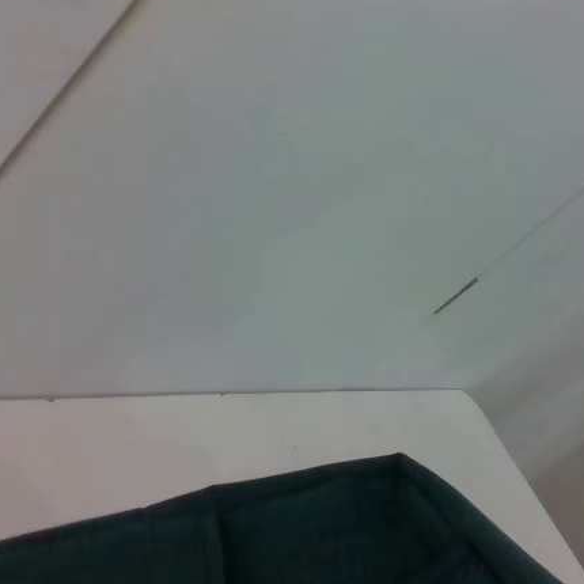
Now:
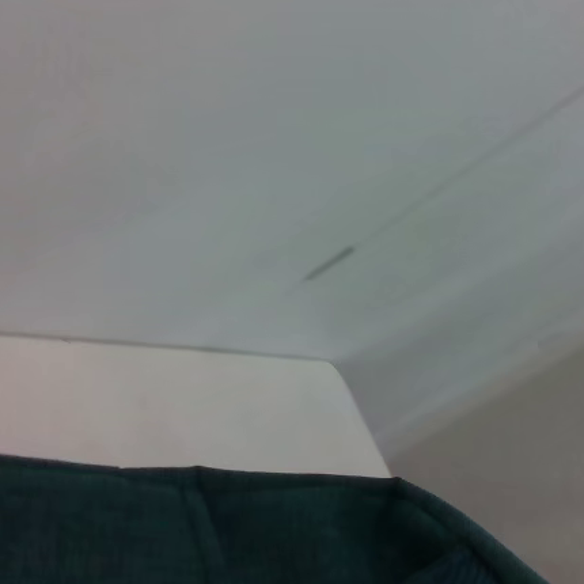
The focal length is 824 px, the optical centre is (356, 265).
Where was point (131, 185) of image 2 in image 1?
[271, 248]
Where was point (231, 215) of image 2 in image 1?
[361, 263]
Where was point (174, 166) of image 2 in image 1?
[308, 226]
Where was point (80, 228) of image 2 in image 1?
[229, 292]
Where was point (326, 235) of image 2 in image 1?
[451, 270]
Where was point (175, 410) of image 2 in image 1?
[324, 451]
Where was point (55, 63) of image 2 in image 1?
[202, 152]
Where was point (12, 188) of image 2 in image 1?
[170, 264]
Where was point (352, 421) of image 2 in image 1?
[492, 448]
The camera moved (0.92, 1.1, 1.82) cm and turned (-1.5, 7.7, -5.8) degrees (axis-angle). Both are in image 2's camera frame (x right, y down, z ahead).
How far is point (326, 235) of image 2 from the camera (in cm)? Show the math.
Match in image 1: (451, 270)
Lens distortion: small
Corrected for the turn = (451, 270) rotated by (1.5, -7.7, 5.8) degrees = (340, 252)
Parallax in y = 252 - 235 = 17 px
Pixels from centre = 252 - 265 = -13 px
Depth = (focal length * move down - pixels from centre * move ahead) / parallax = (824 * 1.1 - (-13) * 1.82) / 17 = (906.4 - (-23.66)) / 17 = 930.06 / 17 = 54.7 cm
